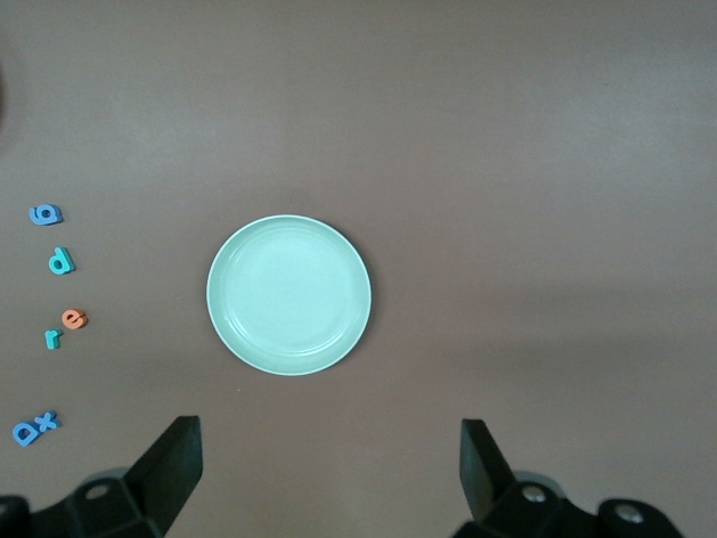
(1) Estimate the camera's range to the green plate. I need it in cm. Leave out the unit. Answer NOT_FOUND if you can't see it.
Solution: 55.3
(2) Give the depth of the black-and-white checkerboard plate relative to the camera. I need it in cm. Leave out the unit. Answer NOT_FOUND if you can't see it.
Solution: NOT_FOUND
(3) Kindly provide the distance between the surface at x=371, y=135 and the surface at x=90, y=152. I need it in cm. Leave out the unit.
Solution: 34.3
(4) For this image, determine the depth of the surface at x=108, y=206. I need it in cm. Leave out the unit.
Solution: 54.9
